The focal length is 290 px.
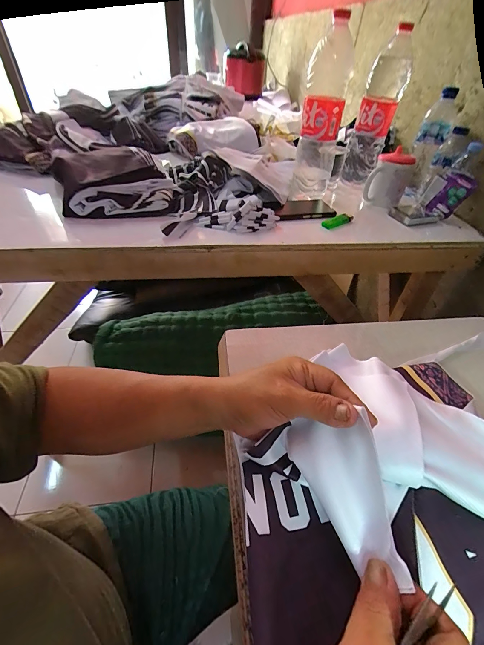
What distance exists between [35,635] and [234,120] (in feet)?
3.785

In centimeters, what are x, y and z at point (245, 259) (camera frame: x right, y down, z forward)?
(0.7, -11.8, 55.3)

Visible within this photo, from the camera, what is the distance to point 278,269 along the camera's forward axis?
1.897ft

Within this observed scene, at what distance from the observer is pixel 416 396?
0.325m

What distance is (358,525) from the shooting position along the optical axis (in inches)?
8.81

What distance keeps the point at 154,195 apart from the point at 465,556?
0.665 m

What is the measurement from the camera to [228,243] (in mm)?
552

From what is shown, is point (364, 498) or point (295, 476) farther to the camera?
point (295, 476)

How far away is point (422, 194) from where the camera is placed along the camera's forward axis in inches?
28.60

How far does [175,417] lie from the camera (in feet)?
0.949

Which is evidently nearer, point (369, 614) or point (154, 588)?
point (369, 614)

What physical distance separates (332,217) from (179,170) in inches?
14.71

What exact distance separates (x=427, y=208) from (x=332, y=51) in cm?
37.8

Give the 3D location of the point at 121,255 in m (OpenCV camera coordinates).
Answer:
(-0.210, -0.116, 0.510)

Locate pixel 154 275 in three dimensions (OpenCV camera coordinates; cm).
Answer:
(-16.7, -9.0, 55.9)

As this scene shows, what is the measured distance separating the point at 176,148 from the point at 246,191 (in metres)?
0.409

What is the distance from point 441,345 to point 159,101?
47.47 inches

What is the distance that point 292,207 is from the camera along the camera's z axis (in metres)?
0.667

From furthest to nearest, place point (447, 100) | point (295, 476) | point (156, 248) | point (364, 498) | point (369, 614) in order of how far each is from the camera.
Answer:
1. point (447, 100)
2. point (156, 248)
3. point (295, 476)
4. point (364, 498)
5. point (369, 614)

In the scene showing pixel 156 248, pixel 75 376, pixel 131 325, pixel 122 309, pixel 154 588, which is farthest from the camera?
pixel 122 309

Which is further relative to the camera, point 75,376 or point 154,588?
point 154,588

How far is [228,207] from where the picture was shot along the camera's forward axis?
591 millimetres

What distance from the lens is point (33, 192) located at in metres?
0.759
